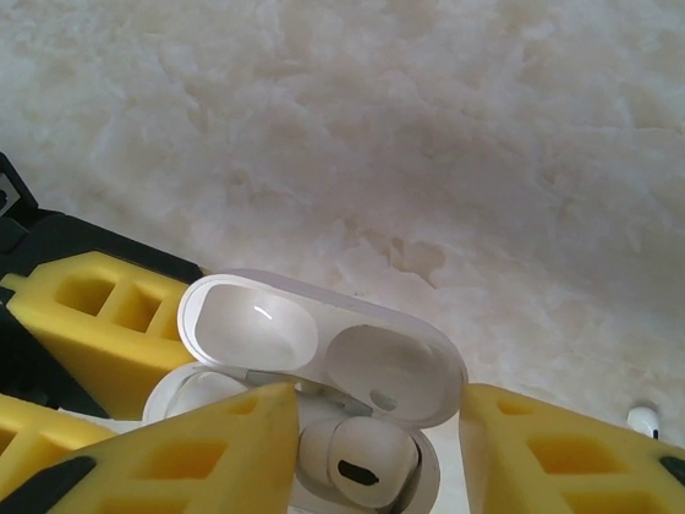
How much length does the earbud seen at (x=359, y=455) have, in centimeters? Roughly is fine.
2
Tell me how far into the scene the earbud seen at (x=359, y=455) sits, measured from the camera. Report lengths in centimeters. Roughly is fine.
9
